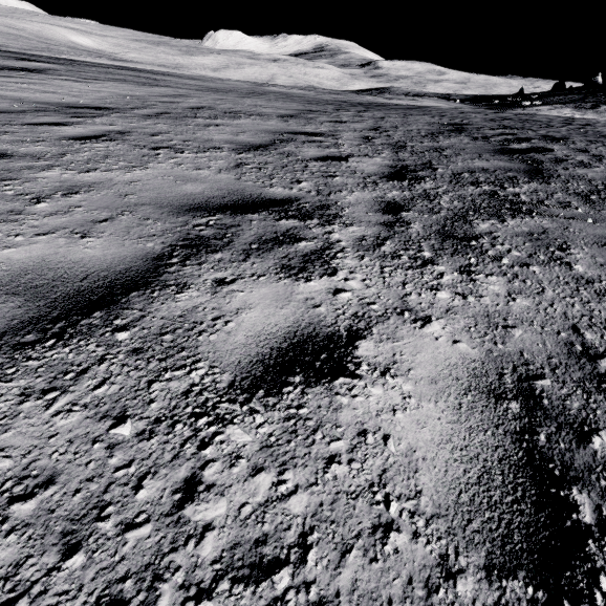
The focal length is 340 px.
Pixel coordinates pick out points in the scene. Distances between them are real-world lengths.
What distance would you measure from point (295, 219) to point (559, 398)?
2183 mm

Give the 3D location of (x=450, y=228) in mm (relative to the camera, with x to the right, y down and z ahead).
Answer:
(1346, -682, 3064)

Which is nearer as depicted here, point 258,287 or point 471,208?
point 258,287

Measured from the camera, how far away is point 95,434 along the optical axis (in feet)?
3.89

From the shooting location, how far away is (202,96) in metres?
10.2

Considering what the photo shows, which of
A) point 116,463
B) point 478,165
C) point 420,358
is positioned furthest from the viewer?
point 478,165

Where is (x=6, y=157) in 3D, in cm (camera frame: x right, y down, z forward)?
(-304, -149, 352)

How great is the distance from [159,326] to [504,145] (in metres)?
7.69

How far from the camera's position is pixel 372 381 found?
1.52 m

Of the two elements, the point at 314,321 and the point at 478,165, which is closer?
the point at 314,321

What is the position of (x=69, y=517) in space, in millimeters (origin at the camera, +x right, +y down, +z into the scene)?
(-686, 631, 980)

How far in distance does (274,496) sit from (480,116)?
47.4 feet

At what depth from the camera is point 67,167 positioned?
3462 millimetres

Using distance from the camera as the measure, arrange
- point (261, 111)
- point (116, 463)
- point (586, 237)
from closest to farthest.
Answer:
point (116, 463)
point (586, 237)
point (261, 111)

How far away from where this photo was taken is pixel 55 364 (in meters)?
1.41

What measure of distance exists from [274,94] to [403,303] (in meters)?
14.9

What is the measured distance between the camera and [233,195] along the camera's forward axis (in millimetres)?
3241

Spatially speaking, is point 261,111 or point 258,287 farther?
point 261,111

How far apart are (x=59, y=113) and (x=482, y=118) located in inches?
466

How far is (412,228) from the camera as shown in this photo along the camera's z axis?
299 centimetres

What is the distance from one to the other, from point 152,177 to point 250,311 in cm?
243

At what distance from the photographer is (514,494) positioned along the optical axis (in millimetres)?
1170

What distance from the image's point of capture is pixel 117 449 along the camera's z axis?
1153 mm
